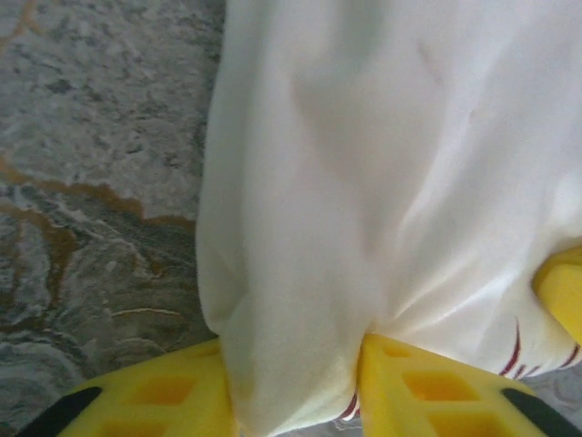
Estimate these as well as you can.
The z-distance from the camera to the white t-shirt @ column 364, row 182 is 7.6 centimeters.
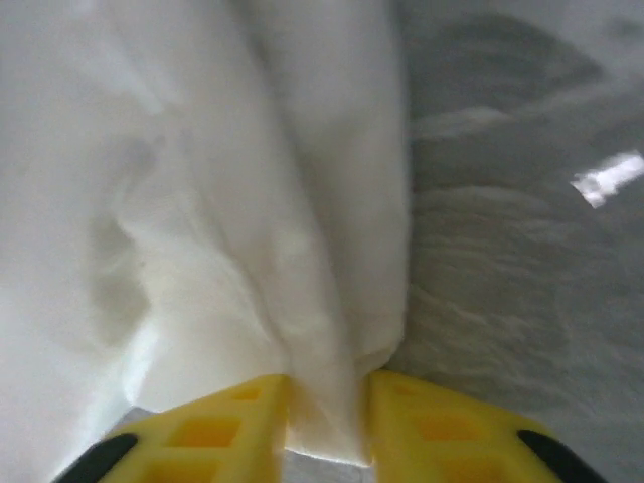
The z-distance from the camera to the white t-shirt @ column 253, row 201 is 7.1 centimeters.
